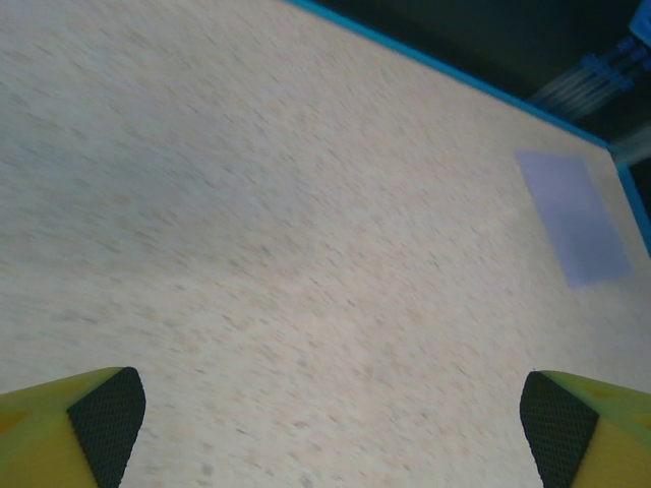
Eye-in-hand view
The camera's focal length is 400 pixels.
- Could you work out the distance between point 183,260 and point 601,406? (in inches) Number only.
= 9
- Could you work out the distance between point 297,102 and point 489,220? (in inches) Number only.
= 10
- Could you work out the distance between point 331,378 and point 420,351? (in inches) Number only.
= 4
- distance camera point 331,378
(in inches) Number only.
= 11
